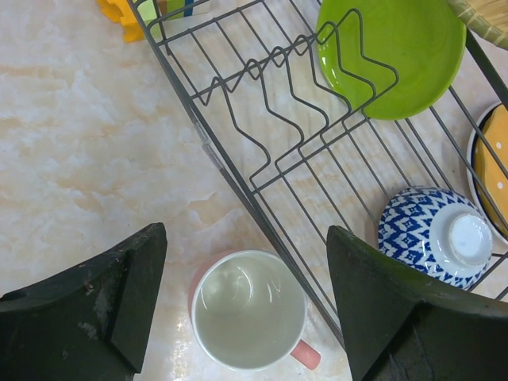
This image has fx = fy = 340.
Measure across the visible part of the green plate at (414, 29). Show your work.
Physical span ≈ 14.0 cm
Opposite edges: (319, 59), (460, 59)
Span in pixels = 460 - 319 = 141 px
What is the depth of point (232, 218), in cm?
34.6
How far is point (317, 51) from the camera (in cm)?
39.7
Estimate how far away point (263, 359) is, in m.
0.237
